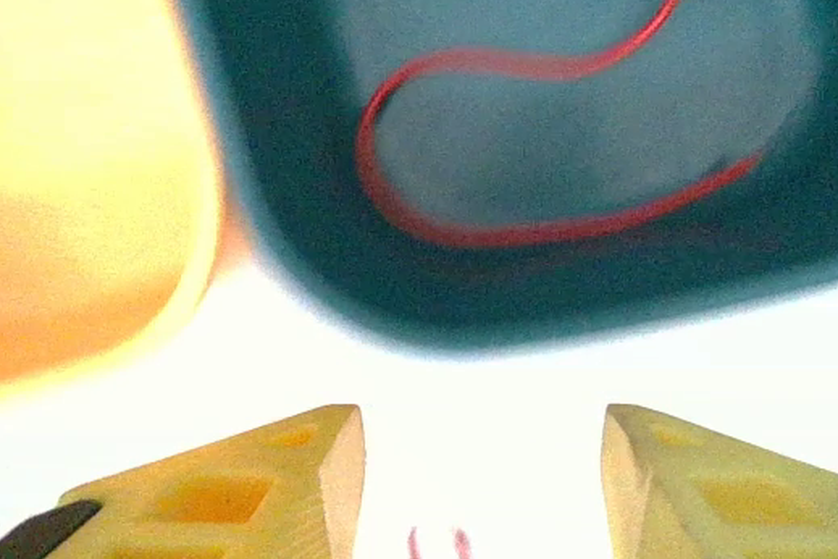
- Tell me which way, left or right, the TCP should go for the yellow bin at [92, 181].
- That's left.
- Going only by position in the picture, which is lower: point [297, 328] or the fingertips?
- The fingertips are lower in the picture.
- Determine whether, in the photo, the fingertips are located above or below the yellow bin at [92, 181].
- The fingertips appear below the yellow bin at [92, 181] in the photo.
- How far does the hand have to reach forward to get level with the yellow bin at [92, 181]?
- 12.2cm.
